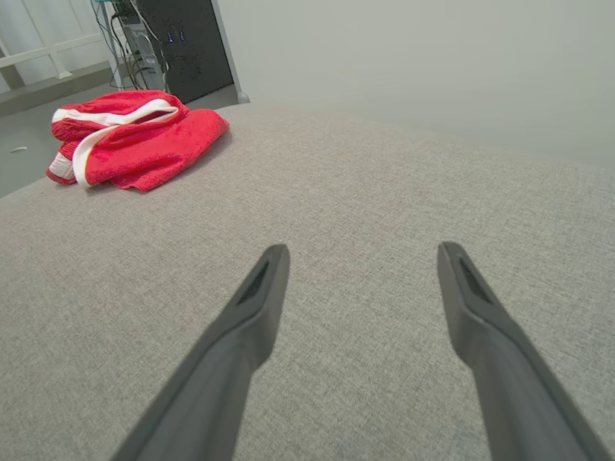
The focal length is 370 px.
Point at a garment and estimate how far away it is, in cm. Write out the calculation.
Location: (135, 137)
Edges: (53, 133), (210, 145)
Size in the image = √((210 - 53)² + (145 - 133)²) = 157 px
Actual size ≈ 15.9 cm
Depth = focal length · actual size / size in the image = 370 · 15.9 / 157 = 37.5 cm
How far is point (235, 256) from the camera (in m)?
0.245
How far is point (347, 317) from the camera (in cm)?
19.4
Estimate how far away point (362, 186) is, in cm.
30.2
